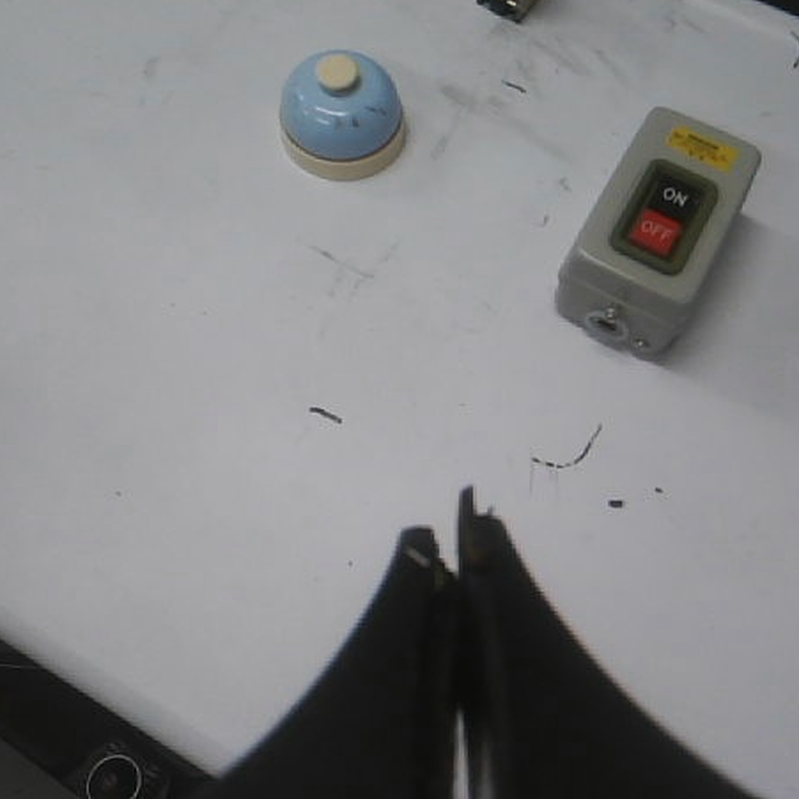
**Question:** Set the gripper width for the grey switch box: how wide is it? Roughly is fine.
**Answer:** Just about 5cm.

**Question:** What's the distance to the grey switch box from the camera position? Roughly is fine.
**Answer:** Around 36cm.

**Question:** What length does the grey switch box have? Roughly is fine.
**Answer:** Probably 11cm.

